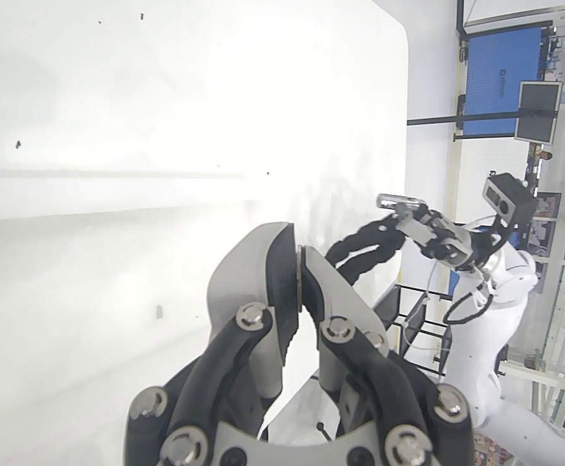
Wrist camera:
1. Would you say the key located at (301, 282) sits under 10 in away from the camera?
Yes
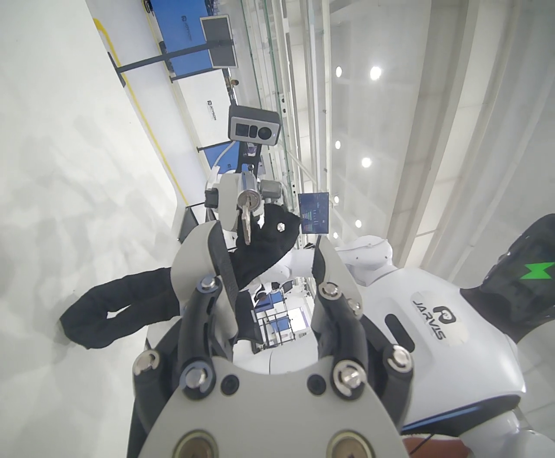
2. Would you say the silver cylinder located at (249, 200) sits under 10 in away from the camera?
Yes
